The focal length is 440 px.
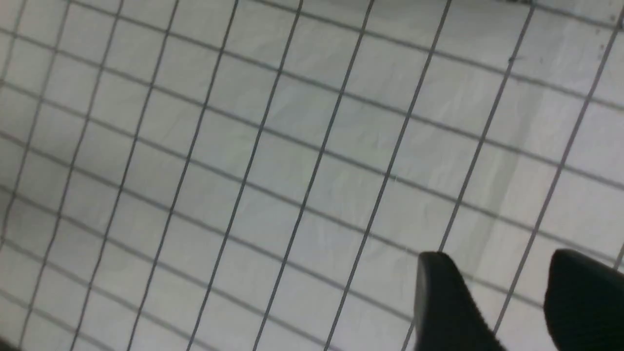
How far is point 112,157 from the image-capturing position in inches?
13.58

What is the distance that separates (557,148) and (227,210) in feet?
0.710

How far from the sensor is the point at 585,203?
10.10 inches

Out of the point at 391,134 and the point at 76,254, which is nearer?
the point at 391,134

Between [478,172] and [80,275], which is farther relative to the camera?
[80,275]

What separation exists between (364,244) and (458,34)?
146mm

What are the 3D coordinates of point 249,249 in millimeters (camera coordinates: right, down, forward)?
(-45, 50, 315)

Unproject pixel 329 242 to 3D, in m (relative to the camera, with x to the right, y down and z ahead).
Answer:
(0.012, 0.042, 0.299)

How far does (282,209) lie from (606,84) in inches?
8.27

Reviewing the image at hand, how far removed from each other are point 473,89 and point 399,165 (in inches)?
2.52

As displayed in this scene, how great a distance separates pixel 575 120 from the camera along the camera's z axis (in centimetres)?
25.7

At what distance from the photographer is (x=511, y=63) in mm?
266

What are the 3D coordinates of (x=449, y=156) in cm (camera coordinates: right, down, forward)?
(8.6, -1.4, 27.7)

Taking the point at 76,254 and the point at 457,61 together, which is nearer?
the point at 457,61

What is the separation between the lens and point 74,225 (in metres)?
0.356

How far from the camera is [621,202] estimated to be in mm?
252

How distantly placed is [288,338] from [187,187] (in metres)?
0.131

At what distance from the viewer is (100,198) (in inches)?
13.70

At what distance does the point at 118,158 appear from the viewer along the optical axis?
34.4 cm

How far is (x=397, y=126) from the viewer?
0.286 m

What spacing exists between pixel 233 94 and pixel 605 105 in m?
0.233
